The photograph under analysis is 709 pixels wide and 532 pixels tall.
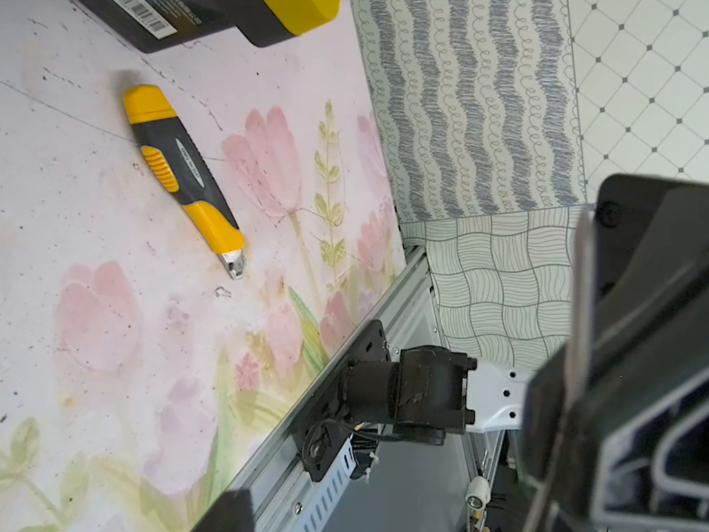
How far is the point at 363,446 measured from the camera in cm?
58.1

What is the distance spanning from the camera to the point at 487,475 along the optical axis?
1021 millimetres

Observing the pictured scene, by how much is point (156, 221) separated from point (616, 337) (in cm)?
32.9

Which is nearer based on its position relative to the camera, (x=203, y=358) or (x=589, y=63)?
(x=203, y=358)

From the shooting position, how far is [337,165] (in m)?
0.559

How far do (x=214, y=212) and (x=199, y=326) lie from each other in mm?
84

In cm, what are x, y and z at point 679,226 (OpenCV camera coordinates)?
(7.1, -0.8, 9.8)

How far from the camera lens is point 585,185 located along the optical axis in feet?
2.064

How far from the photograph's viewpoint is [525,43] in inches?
23.55

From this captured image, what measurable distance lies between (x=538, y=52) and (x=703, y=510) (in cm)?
62.9

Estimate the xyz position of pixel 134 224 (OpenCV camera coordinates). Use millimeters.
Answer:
(-150, -27, 328)

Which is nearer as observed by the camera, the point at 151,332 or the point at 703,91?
the point at 151,332

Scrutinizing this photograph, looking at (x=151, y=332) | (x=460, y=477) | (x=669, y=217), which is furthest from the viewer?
(x=460, y=477)

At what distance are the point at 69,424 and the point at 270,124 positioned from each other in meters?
0.288

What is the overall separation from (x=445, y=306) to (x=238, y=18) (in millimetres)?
623

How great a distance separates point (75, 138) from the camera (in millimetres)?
296

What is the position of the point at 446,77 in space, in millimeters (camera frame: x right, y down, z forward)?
(135, -258, 664)

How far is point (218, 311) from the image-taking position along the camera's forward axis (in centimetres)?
38.9

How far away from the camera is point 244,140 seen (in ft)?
1.390

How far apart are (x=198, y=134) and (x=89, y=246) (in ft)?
0.406

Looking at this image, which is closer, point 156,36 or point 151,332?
point 156,36

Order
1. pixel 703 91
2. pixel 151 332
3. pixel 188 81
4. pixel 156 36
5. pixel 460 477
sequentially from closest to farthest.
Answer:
pixel 156 36, pixel 151 332, pixel 188 81, pixel 703 91, pixel 460 477

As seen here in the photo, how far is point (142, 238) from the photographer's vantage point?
0.333 meters
